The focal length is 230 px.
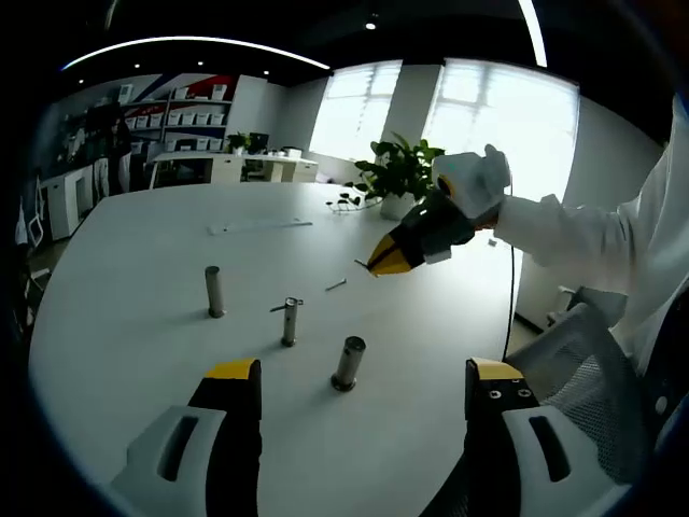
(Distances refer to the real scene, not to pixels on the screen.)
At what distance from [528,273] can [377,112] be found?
2941mm

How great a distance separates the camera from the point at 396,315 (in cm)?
35.4

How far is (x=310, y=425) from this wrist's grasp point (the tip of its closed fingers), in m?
0.11

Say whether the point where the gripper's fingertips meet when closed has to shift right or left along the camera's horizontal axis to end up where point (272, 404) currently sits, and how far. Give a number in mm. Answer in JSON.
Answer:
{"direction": "left", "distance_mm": 85}

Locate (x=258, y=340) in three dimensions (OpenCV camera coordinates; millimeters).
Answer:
(-118, 91, 239)

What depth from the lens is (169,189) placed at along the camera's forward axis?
66.1cm

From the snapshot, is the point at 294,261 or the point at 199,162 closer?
the point at 294,261

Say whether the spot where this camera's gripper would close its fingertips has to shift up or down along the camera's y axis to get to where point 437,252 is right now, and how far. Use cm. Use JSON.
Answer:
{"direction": "up", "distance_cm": 7.0}

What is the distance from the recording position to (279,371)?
0.21m

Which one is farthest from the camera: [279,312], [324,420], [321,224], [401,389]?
[321,224]

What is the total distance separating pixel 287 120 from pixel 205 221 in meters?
5.18

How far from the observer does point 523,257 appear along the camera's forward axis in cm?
190.2

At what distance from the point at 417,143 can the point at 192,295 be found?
9.341ft

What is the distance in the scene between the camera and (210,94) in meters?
3.11

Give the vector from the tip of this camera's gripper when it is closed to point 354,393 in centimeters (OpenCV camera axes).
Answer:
(-0.8, 7.8, 9.6)

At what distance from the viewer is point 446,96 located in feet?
6.89

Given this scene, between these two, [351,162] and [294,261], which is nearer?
[294,261]

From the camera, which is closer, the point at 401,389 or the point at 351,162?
the point at 401,389

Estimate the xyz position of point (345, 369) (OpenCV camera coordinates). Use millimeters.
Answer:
(-13, 100, 198)

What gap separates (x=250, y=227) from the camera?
1.671 ft

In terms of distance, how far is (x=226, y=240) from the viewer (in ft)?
1.40

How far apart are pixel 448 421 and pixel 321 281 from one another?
0.29 m

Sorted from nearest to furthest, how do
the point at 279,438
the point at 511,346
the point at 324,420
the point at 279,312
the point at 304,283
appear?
the point at 279,438, the point at 324,420, the point at 279,312, the point at 304,283, the point at 511,346

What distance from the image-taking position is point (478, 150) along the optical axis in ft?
6.71

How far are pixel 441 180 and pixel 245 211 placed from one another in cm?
58.1

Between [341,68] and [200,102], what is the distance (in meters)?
3.02

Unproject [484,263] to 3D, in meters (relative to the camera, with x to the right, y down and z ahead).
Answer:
(0.452, 0.000, 0.735)
